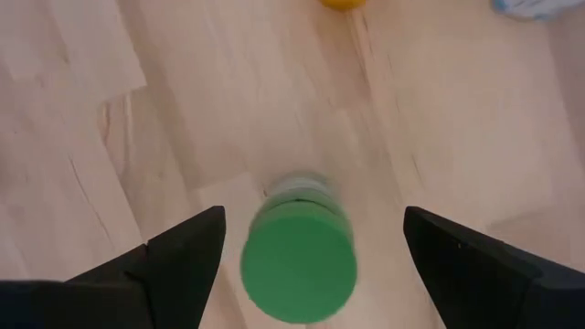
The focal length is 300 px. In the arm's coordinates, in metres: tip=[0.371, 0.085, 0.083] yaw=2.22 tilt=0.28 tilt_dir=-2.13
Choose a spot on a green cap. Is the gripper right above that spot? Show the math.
Green cap: at (299, 260)
Where the gripper would land: (319, 217)
Gap right in the picture ≈ -0.007 m
Gap up in the picture ≈ -0.014 m
Picture right, in the arm's axes = (cos(yaw), sin(yaw)) = (cos(2.22), sin(2.22)) = (-0.605, 0.797)
Picture up, in the arm's axes = (-sin(yaw), cos(yaw)) = (-0.797, -0.605)
Move = gap right × picture right + gap up × picture up = -0.007 × (-0.605, 0.797) + (-0.014) × (-0.797, -0.605) = (0.015, 0.003) m
Target = tip + move = (0.371, 0.085) + (0.015, 0.003) = (0.386, 0.088) m
Length of the move = √(0.015² + 0.003²) = 0.015 m
Lined up (within 0.02 m)? 0.015 < 0.02, so yes
